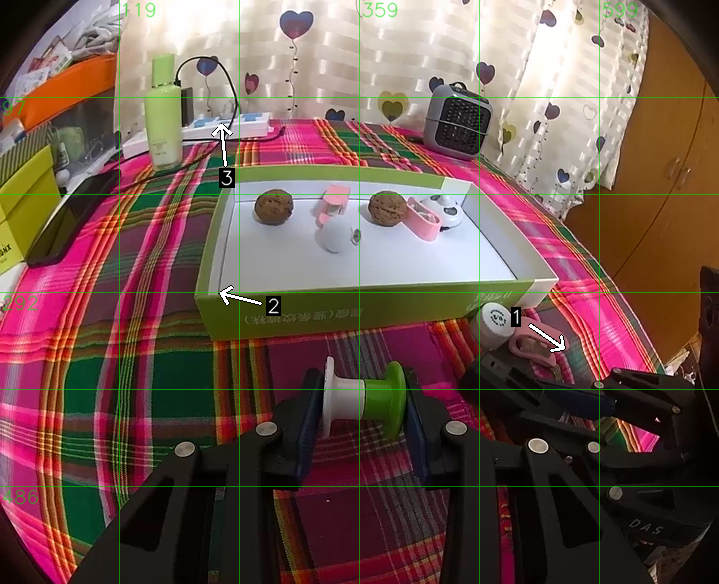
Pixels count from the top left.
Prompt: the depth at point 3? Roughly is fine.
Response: 12 inches.

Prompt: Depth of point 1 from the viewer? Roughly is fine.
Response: 6 inches.

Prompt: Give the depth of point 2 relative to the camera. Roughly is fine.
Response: 6 inches.

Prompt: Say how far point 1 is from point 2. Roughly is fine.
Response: 9 inches.

